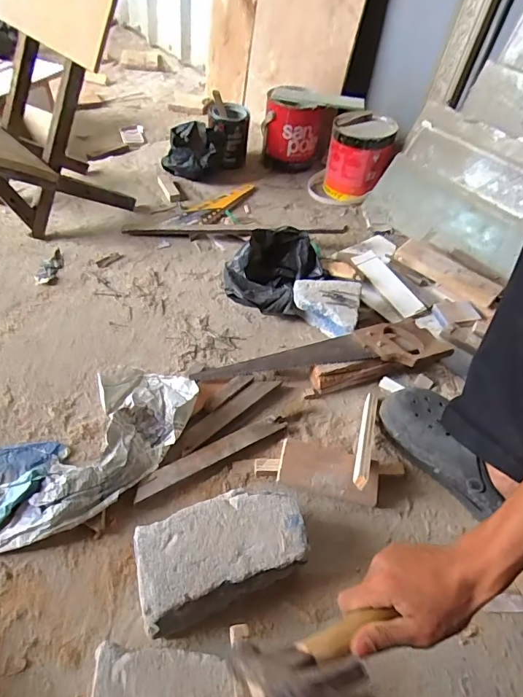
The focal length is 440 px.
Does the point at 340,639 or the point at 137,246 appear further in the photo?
the point at 137,246

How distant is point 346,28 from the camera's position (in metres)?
1.28

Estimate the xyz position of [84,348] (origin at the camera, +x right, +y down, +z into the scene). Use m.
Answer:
(-0.313, 0.006, 0.760)

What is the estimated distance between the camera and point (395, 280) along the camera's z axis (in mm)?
966

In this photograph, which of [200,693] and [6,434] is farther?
[6,434]

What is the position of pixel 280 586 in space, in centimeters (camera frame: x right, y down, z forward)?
(2.4, 30.2, 51.5)

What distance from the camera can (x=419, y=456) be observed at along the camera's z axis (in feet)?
2.11

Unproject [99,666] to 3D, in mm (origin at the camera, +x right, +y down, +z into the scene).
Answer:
(-159, 314, 381)

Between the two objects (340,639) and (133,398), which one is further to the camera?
(133,398)

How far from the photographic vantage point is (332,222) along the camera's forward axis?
44.38 inches

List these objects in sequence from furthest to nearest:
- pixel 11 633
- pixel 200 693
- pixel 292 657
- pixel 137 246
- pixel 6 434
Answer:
pixel 137 246
pixel 6 434
pixel 11 633
pixel 200 693
pixel 292 657

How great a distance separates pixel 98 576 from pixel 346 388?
0.48m

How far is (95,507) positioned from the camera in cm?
53.1

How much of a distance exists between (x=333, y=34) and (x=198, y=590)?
1.39 metres

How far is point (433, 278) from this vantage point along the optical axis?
966mm

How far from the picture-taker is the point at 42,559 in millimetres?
504

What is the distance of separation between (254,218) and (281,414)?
1.934 ft

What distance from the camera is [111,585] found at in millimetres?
496

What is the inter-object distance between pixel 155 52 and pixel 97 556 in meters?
2.04

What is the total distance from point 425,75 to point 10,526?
5.179 ft

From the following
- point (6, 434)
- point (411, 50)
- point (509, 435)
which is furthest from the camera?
point (411, 50)

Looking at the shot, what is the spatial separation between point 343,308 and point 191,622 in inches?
22.09

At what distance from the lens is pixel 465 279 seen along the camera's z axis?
36.46 inches
